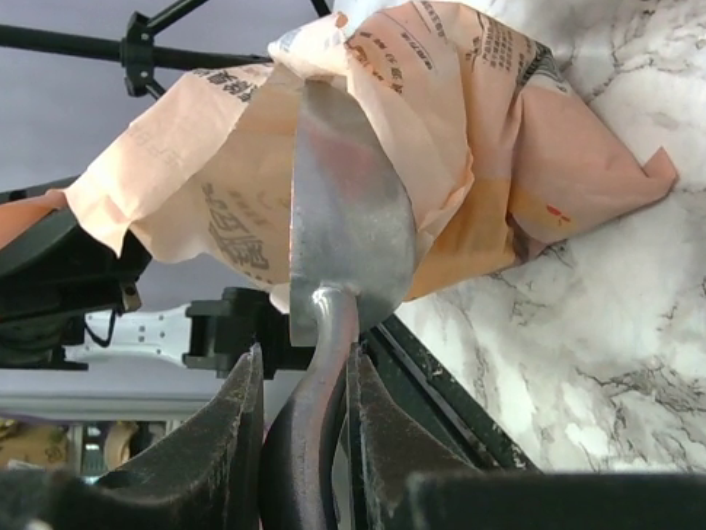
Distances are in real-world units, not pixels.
From the spot at pixel column 89, row 2, how far is the spot at pixel column 16, row 2? Use a full sentence.
Going straight from the spot at pixel column 89, row 2 to the spot at pixel column 16, row 2 covers 8.0 centimeters.

In terms of distance from the camera, by what margin does the spot at pixel column 16, row 2 exceed the spot at pixel column 341, row 312? Use a full sentence.
The additional distance from the camera to the spot at pixel column 16, row 2, beyond the spot at pixel column 341, row 312, is 50.5 centimeters.

Need the farther of the spot at pixel column 53, row 281 and the spot at pixel column 146, row 134 from the camera. Use a full sentence.
Between the spot at pixel column 53, row 281 and the spot at pixel column 146, row 134, the greater distance from the camera belongs to the spot at pixel column 53, row 281.

Tell me the distance from the camera to the spot at pixel column 89, row 2. Use a full sentence.
The depth of the spot at pixel column 89, row 2 is 68.7 centimeters.

Depth order question: does the spot at pixel column 403, row 357 come after the spot at pixel column 299, row 517 going away from the camera? Write 1 for yes and 0 for no.
1

Compute the norm of the vector from the spot at pixel column 53, row 281 to the spot at pixel column 299, row 517. Use a full sentence.
The real-world distance between the spot at pixel column 53, row 281 and the spot at pixel column 299, row 517 is approximately 25.2 centimeters.

